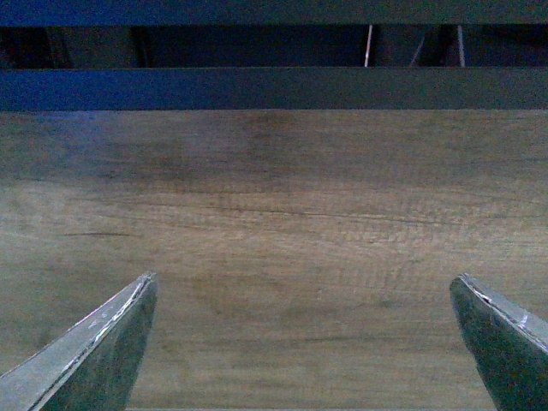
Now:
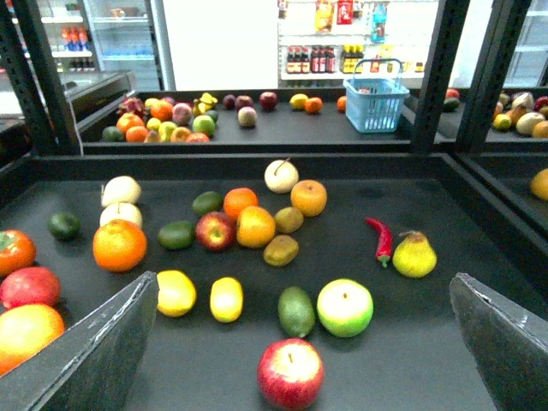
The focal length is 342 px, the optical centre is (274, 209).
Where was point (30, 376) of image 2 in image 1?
on the gripper
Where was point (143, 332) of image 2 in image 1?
on the gripper
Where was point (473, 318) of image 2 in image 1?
on the gripper
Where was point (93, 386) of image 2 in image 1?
on the gripper
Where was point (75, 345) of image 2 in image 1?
on the gripper
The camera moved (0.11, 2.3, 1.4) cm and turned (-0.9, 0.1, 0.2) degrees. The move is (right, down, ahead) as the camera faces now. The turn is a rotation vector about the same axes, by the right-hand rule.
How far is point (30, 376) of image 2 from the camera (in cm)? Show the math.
Match in image 1: it moves with the camera, so can't triangulate
Depth ≈ 6.2 cm
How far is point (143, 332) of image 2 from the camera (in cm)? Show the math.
Match in image 1: it moves with the camera, so can't triangulate
Depth ≈ 9.3 cm
